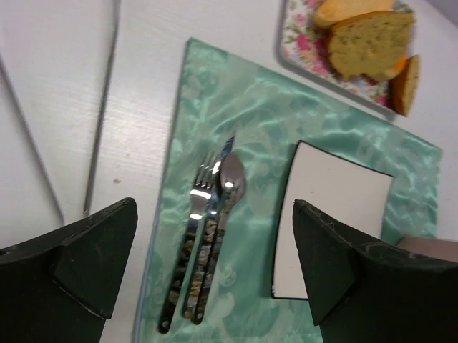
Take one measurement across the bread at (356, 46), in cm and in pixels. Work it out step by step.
Actual size: about 11.5 cm
Opposite edges: (328, 50), (408, 40)
Size in the image = sqrt((408 - 328)^2 + (50 - 40)^2) = 81 px
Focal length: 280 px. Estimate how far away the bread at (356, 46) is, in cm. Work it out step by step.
Distance = focal length * actual size / size in the image = 280 * 11.5 / 81 = 39.8 cm
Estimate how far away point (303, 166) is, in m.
0.395
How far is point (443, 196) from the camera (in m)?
0.582
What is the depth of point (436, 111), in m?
0.582
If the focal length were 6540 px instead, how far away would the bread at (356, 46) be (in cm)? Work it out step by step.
Distance = focal length * actual size / size in the image = 6540 * 11.5 / 81 = 928.5 cm
